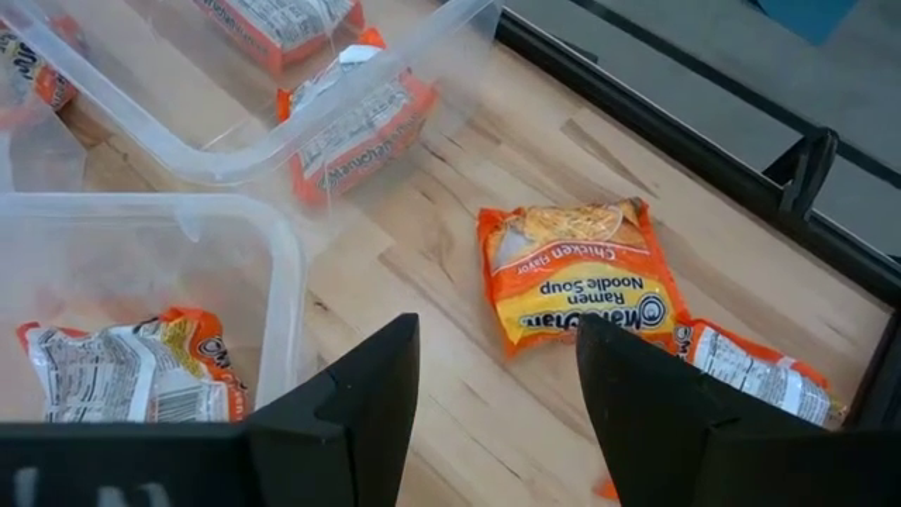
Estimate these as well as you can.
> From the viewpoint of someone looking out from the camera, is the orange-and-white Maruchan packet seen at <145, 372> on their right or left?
Left
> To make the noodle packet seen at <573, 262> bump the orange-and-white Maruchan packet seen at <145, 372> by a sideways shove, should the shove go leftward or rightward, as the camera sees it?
Leftward
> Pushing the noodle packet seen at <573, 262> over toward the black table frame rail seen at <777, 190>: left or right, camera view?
Right
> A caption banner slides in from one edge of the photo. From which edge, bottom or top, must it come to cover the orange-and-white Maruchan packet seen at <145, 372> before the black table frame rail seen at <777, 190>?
Bottom
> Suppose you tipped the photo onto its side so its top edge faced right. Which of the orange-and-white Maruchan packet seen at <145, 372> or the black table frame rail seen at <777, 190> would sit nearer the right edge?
The black table frame rail
